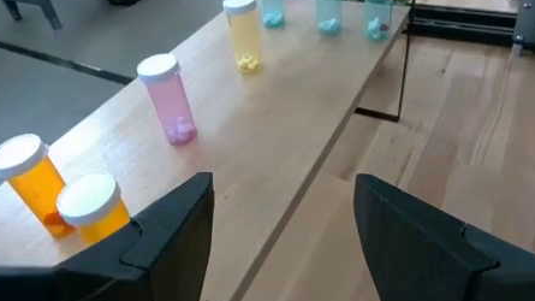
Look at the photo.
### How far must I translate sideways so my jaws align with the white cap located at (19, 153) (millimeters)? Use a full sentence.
The off-center distance of the white cap located at (19, 153) from the gripper centerline is 132mm left.

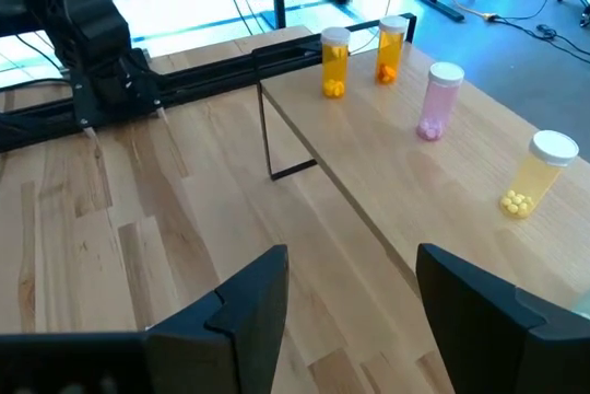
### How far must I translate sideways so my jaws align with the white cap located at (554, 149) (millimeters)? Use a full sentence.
The off-center distance of the white cap located at (554, 149) from the gripper centerline is 128mm right.

